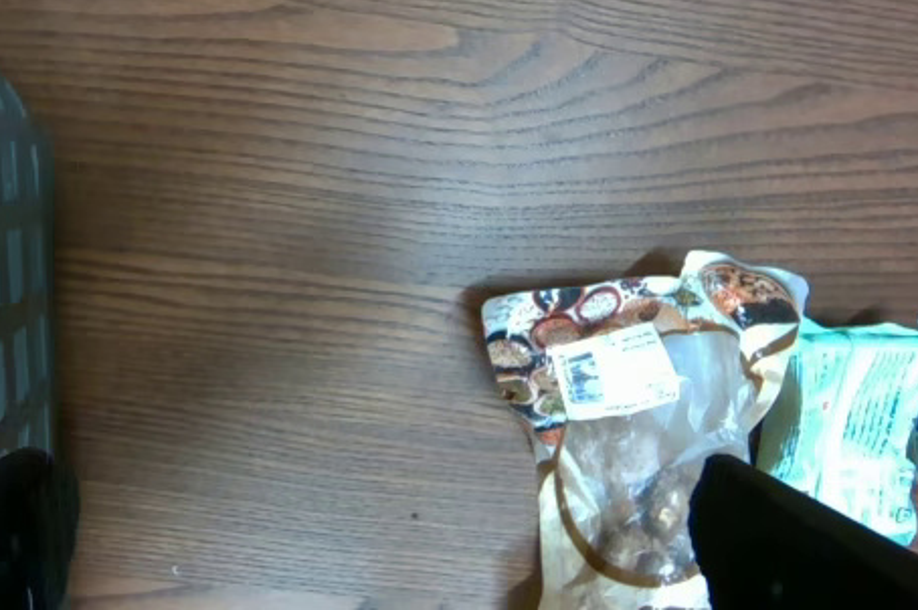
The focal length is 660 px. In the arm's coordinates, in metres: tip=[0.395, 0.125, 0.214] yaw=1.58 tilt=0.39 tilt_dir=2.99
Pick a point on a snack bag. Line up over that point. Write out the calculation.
Snack bag: at (641, 360)
Where the gripper would land: (348, 286)
Offset right in the picture ≈ 0.129 m
Offset up in the picture ≈ -0.028 m
Picture right, in the arm's axes = (cos(yaw), sin(yaw)) = (cos(1.58), sin(1.58)) = (-0.009, 1.000)
Picture up, in the arm's axes = (-sin(yaw), cos(yaw)) = (-1.000, -0.009)
Move = offset right × picture right + offset up × picture up = 0.129 × (-0.009, 1.000) + (-0.028) × (-1.000, -0.009) = (0.027, 0.129) m
New position = tip + move = (0.395, 0.125) + (0.027, 0.129) = (0.422, 0.254) m
Distance to move = √(0.027² + 0.129²) = 0.132 m
Already lined up (within 0.02 m)? 0.132 ≥ 0.02, so no
